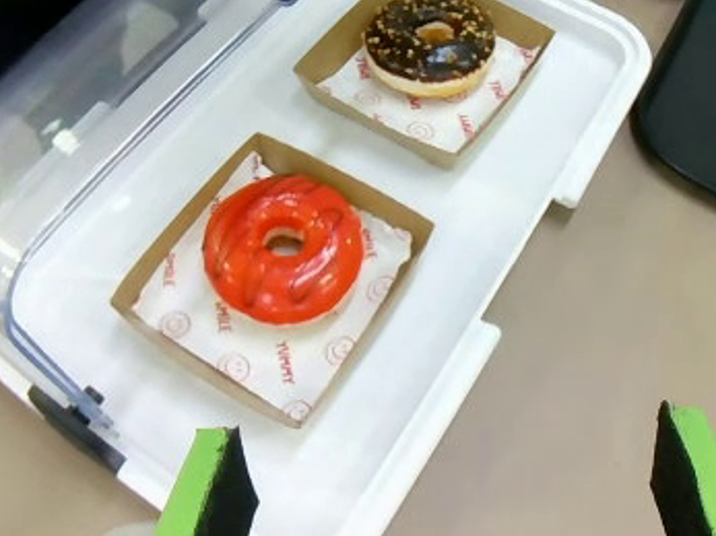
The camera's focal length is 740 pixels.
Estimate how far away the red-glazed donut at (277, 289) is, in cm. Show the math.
Physical size ≈ 9.1 cm
Opposite edges: (203, 250), (362, 250)
Size in the image = 362 − 203 = 159 px
Distance = focal length × physical size ÷ size in the image = 740 × 9.1 ÷ 159 = 42.4 cm
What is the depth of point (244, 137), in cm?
49.3
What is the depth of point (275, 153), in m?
0.46
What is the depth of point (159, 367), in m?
0.41
